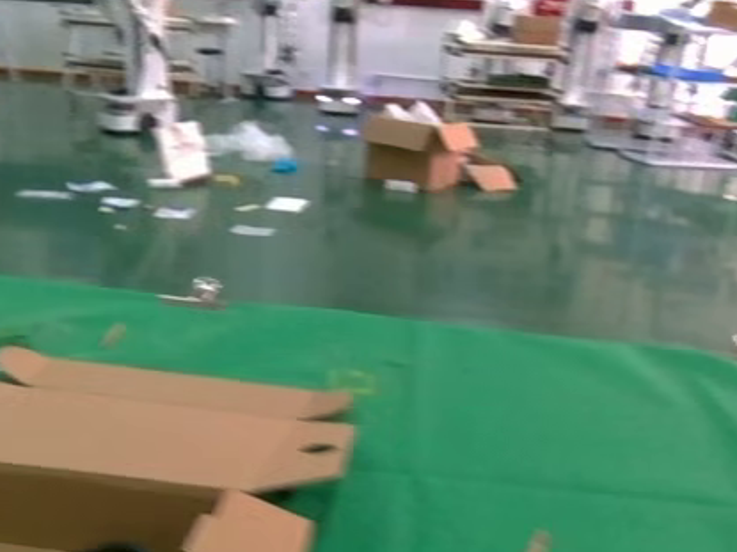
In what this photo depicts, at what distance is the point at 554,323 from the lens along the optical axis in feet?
8.376

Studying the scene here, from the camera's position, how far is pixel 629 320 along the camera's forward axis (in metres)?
2.603

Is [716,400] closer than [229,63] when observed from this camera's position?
Yes

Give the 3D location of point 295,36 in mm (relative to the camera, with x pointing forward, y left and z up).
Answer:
(5851, 602, 1964)

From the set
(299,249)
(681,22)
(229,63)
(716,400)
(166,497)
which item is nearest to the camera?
(166,497)

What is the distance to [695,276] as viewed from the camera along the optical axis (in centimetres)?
303.1

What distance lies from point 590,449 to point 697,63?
5103 millimetres

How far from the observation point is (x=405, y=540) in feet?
1.411

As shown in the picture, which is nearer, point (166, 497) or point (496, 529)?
point (166, 497)

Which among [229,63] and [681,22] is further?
[229,63]

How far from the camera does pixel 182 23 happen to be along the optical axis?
5708 millimetres

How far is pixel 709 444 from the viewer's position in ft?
1.834

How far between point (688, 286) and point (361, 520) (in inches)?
110.72

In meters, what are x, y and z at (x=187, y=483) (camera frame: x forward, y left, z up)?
(0.384, 0.102, -0.117)

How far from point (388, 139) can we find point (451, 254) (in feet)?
3.825

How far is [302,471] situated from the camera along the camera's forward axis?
0.414 metres

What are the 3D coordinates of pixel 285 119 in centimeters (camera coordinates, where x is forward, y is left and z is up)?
(542.8, 64.3, 119.3)

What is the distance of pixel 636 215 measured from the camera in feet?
12.464

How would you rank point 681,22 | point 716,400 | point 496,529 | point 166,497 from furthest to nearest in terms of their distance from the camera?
point 681,22 → point 716,400 → point 496,529 → point 166,497

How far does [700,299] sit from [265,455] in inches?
108.09

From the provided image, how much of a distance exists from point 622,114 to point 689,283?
2654 millimetres

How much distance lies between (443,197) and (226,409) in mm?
3430

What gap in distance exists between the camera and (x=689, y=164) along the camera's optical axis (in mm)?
4632
